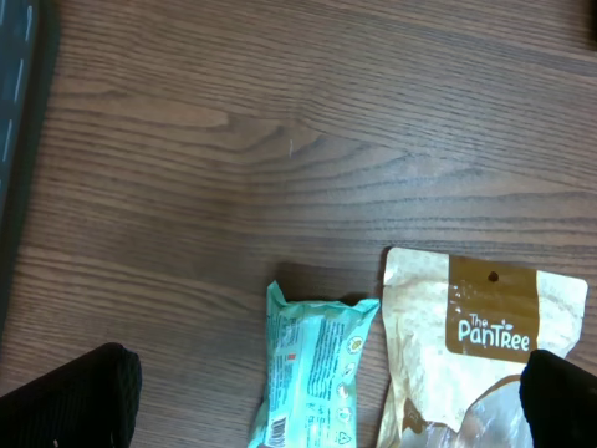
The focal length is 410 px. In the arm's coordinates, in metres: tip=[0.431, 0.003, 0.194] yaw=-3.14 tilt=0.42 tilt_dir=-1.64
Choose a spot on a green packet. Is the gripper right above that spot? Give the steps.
Green packet: pixel (316, 330)
Spot straight below the gripper: (316, 260)
Error right in the picture ≈ 0.000 m
Error up in the picture ≈ -0.043 m
Picture right, in the arm's axes = (cos(yaw), sin(yaw)) = (cos(-3.14), sin(-3.14)) = (-1.000, -0.002)
Picture up, in the arm's axes = (-sin(yaw), cos(yaw)) = (0.002, -1.000)
Move = error right × picture right + error up × picture up = 0.000 × (-1.000, -0.002) + (-0.043) × (0.002, -1.000) = (0.000, 0.043) m
Target = tip + move = (0.431, 0.003) + (0.000, 0.043) = (0.431, 0.046) m
Distance to move = √(0.000² + 0.043²) = 0.043 m
Lined up (within 0.02 m)? 0.043 ≥ 0.02, so no
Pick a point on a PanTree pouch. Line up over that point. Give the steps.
PanTree pouch: pixel (473, 311)
Spot straight below the gripper: (316, 260)
Error right in the picture ≈ 0.107 m
Error up in the picture ≈ -0.031 m
Picture right, in the arm's axes = (cos(yaw), sin(yaw)) = (cos(-3.14), sin(-3.14)) = (-1.000, -0.002)
Picture up, in the arm's axes = (-sin(yaw), cos(yaw)) = (0.002, -1.000)
Move = error right × picture right + error up × picture up = 0.107 × (-1.000, -0.002) + (-0.031) × (0.002, -1.000) = (-0.107, 0.031) m
Target = tip + move = (0.431, 0.003) + (-0.107, 0.031) = (0.324, 0.034) m
Distance to move = √((-0.107)² + 0.031²) = 0.111 m
Lined up already (within 0.02 m)? 0.111 ≥ 0.02, so no
